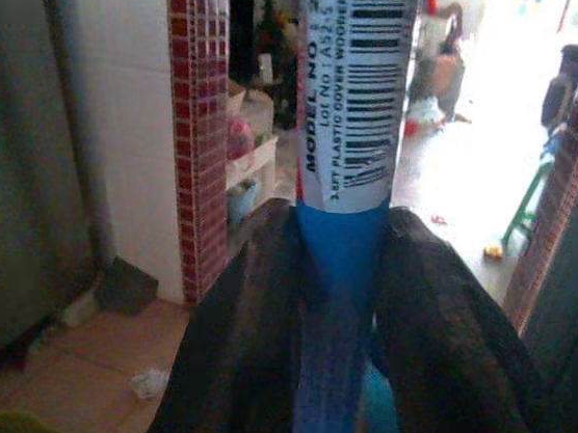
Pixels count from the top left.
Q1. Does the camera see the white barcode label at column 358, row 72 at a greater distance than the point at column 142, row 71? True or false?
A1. false

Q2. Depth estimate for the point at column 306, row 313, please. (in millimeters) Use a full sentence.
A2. The camera is separated from the point at column 306, row 313 by 92 millimeters.

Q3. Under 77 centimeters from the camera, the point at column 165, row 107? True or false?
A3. false

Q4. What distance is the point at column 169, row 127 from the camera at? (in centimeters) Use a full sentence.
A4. The depth of the point at column 169, row 127 is 105.7 centimeters.

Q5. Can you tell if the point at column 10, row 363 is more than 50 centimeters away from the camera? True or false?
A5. true

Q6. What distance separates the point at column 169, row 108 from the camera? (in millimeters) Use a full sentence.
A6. The distance from the camera to the point at column 169, row 108 is 1034 millimeters.

